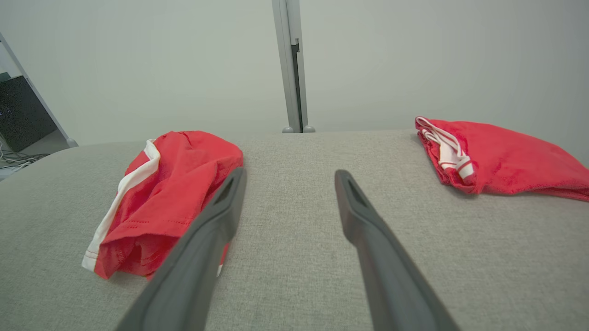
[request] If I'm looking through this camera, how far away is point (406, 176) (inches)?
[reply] Maybe 11.4 in.
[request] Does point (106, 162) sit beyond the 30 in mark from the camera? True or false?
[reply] False
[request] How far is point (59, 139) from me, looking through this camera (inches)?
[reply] Point (59, 139) sits about 63.4 in away.
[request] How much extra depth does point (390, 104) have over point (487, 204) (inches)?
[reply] By about 16.0 in.
